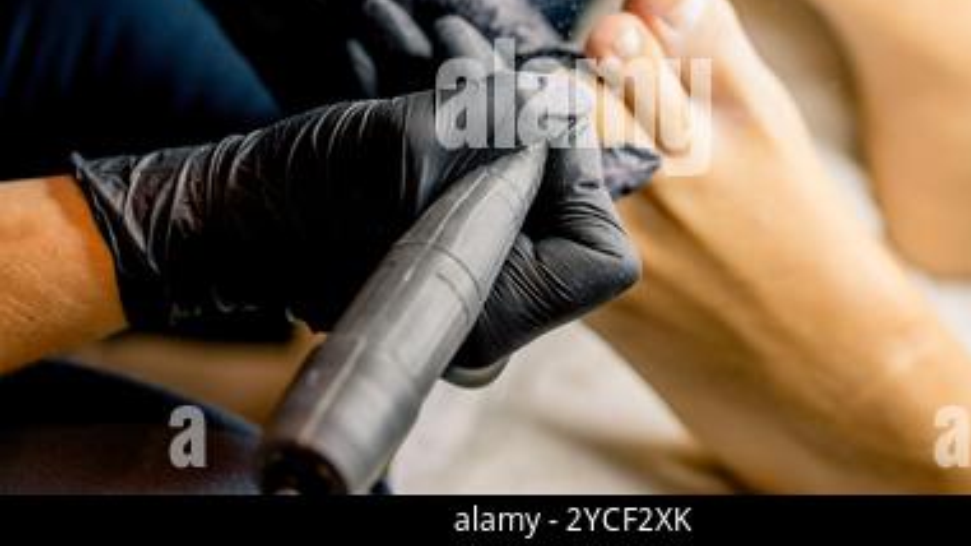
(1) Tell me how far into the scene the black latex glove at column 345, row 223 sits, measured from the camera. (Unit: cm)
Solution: 63.9 centimeters.
